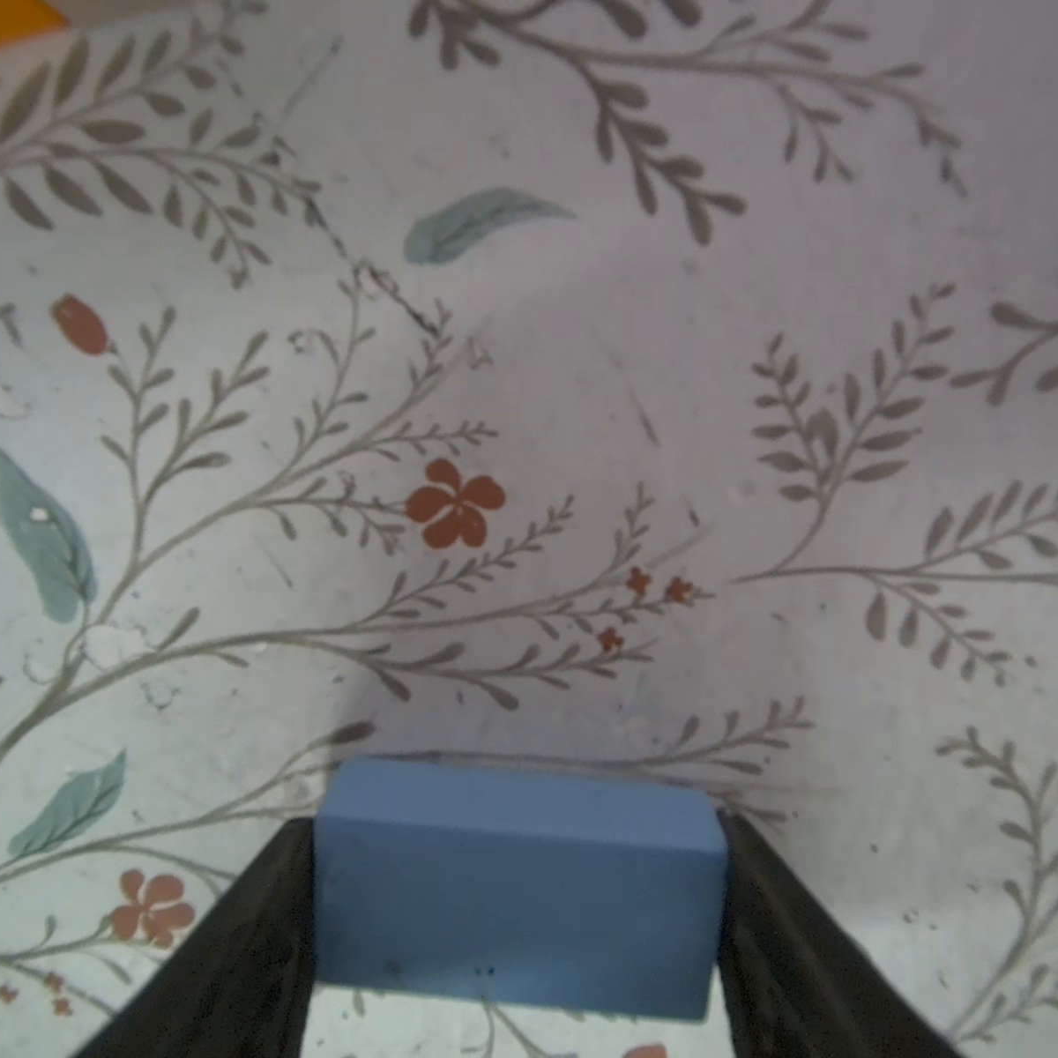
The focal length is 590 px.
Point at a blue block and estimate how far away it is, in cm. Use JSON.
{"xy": [515, 887], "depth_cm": 8.6}
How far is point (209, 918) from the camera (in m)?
0.071
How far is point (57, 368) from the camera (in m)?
0.092
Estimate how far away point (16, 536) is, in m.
0.096
